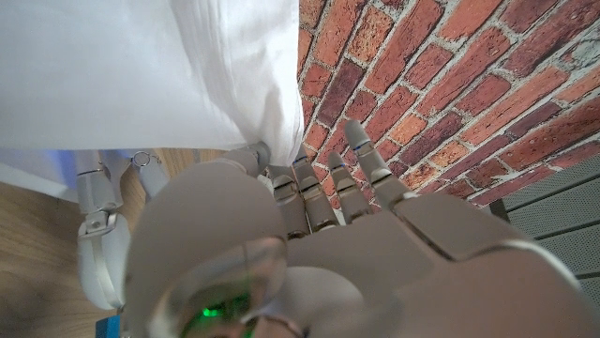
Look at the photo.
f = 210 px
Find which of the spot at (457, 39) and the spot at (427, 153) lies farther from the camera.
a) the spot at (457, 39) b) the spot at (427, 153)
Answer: b
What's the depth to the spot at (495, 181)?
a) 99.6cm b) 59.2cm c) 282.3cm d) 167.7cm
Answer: b
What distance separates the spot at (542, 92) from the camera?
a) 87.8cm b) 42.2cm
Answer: b
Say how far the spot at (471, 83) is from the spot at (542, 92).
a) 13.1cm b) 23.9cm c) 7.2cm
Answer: a
